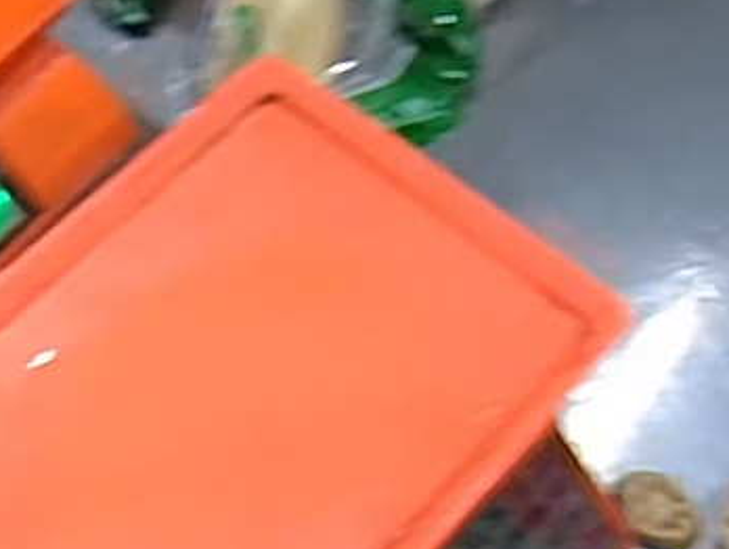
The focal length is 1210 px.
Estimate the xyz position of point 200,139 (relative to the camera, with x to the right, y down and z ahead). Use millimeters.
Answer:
(-81, -67, 602)

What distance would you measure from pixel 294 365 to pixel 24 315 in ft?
0.424

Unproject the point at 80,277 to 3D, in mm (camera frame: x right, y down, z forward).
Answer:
(-134, 1, 574)

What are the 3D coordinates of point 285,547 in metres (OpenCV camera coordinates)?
(-0.033, 0.115, 0.512)

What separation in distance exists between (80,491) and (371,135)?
0.216m

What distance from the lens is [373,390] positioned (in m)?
0.535

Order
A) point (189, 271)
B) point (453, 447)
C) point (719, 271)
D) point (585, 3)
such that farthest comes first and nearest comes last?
point (585, 3) > point (719, 271) > point (189, 271) > point (453, 447)

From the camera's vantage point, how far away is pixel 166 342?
0.556m

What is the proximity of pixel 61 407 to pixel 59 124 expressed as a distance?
0.202 m

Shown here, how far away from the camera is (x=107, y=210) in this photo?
590 mm

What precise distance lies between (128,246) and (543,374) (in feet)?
0.673

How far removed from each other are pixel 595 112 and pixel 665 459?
0.228 metres

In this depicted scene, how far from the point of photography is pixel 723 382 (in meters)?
0.644

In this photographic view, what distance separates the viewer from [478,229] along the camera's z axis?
557 mm

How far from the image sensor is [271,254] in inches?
22.35

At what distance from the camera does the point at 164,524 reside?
0.518 meters

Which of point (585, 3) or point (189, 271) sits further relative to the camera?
point (585, 3)

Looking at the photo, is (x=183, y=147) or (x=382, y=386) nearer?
(x=382, y=386)

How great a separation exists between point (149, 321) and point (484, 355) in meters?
0.156

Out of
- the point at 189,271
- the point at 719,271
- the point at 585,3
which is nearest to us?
the point at 189,271

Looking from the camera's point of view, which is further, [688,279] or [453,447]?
[688,279]

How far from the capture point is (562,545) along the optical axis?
21.70 inches

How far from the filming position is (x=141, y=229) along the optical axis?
1.903ft
